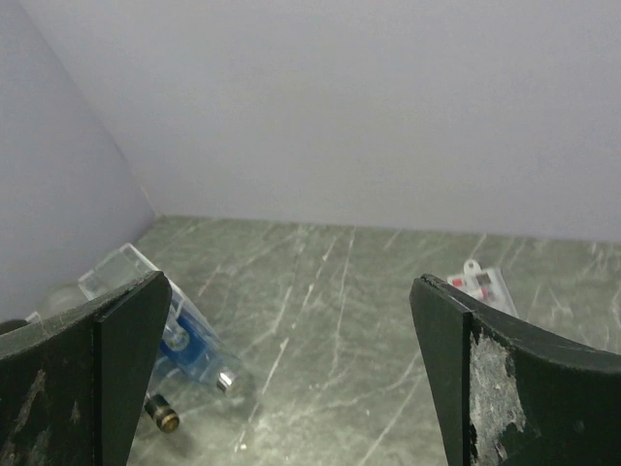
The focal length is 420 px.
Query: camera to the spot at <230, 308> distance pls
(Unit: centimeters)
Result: I'd estimate 77.4cm.
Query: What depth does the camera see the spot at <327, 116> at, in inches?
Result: 27.7in from the camera.
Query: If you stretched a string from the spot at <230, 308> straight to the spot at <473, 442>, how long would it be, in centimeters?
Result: It comes to 70.8cm.
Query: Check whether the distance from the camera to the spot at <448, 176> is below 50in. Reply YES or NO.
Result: YES.
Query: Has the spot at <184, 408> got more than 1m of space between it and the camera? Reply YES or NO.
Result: NO.
